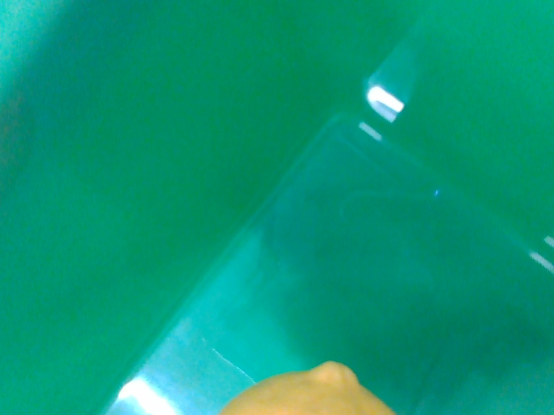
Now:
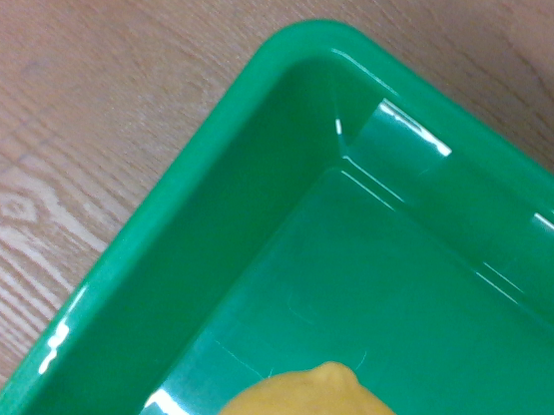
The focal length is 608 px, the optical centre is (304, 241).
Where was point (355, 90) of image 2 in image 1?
out of view
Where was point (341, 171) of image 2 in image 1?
[354, 121]
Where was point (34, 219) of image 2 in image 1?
out of view
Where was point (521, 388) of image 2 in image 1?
out of view
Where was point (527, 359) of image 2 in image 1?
out of view
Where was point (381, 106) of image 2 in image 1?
out of view
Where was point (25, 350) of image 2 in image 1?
out of view
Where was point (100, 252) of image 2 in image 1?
out of view
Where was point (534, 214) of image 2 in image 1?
out of view
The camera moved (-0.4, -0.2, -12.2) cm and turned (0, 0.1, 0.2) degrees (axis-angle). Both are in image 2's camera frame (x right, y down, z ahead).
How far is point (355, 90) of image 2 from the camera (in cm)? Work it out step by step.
Match in image 1: out of view, so can't triangulate
Depth by eye ~ 20.7 cm
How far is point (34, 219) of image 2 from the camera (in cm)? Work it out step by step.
Match in image 1: out of view, so can't triangulate
Depth by eye ~ 34.6 cm
